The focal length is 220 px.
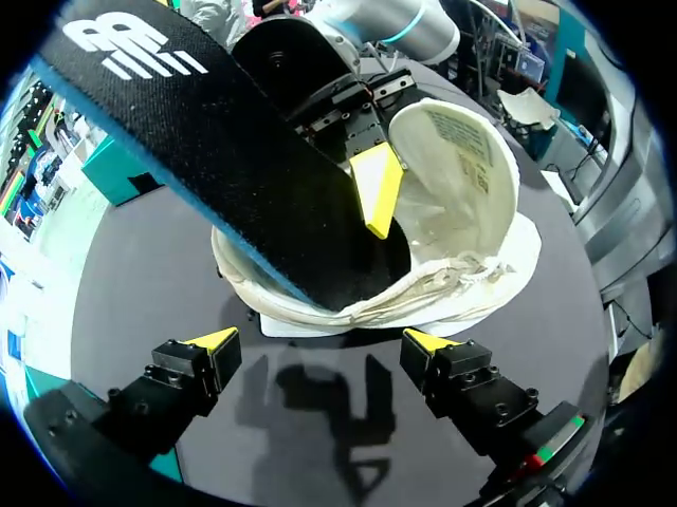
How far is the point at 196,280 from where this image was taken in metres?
0.22

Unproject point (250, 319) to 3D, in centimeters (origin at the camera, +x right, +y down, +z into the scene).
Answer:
(-7.7, 6.4, 19.7)

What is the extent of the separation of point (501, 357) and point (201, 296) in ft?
1.04

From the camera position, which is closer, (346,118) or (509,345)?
(346,118)

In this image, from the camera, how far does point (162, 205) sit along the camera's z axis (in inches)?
11.59

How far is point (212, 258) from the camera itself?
23.4cm

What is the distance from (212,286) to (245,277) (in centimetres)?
13.7

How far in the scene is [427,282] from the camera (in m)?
0.11

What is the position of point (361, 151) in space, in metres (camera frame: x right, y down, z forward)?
(0.015, -0.051, 0.104)

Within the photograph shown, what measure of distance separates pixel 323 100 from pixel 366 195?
8.3cm

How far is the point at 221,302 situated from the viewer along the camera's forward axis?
20.7 centimetres

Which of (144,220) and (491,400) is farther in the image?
(144,220)

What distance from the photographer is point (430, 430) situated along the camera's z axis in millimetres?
132

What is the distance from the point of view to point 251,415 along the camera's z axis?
0.15m

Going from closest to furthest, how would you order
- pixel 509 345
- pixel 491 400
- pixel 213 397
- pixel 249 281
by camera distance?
pixel 491 400 < pixel 213 397 < pixel 249 281 < pixel 509 345

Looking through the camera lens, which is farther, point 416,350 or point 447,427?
point 447,427

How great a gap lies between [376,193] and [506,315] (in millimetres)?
198

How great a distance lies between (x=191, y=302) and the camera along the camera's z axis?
0.686 ft

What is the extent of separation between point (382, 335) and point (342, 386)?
0.184 ft

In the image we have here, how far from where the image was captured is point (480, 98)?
5.260ft

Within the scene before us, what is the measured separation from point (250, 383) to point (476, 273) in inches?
7.78

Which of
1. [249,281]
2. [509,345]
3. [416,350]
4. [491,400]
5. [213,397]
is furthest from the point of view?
[509,345]

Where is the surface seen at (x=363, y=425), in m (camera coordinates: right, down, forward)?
(0.027, 0.144, 0.144)
